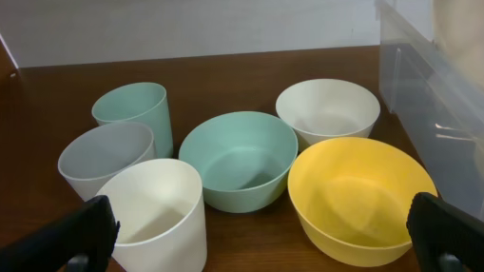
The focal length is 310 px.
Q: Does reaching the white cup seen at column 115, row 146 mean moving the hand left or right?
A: left
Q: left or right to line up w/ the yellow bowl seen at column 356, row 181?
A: right
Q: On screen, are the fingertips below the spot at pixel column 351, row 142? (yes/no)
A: yes
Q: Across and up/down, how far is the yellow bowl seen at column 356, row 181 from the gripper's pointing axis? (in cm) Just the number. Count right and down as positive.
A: [9.3, 13.9]
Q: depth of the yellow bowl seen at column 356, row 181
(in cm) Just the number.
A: 31.5
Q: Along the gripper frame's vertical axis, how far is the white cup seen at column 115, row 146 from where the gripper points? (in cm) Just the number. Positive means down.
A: 9.9
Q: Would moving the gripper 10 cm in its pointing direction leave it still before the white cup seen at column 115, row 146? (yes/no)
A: yes
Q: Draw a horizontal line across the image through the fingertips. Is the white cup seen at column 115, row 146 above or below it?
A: above
